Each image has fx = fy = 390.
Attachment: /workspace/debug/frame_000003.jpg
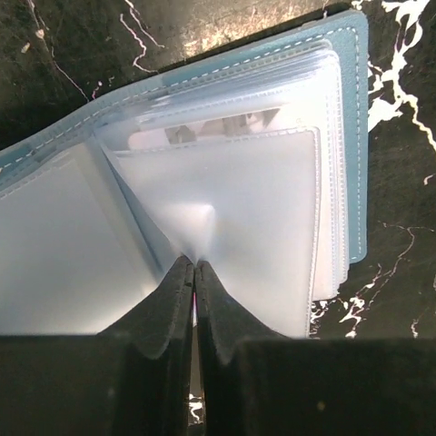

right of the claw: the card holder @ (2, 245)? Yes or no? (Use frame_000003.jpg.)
No.

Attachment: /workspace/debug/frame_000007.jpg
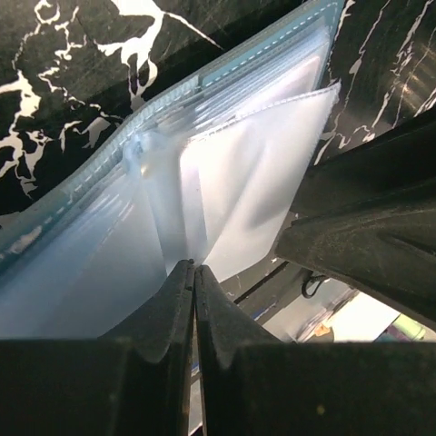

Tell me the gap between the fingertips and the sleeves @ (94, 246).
Approximately 0.045 m.

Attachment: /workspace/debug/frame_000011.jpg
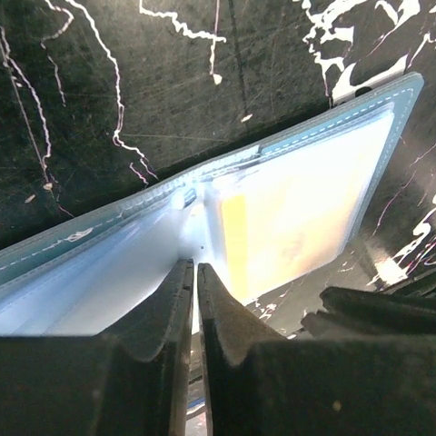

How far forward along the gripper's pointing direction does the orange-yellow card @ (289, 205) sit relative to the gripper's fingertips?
Approximately 0.018 m.

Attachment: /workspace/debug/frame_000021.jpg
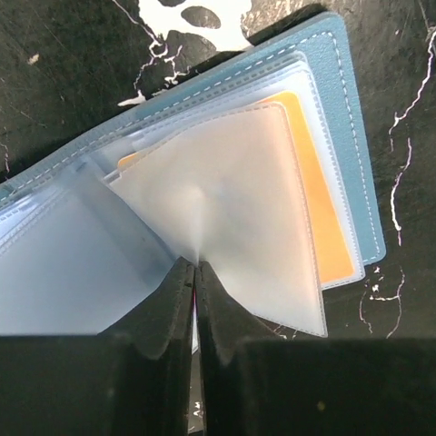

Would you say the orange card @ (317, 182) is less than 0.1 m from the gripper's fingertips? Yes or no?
Yes.

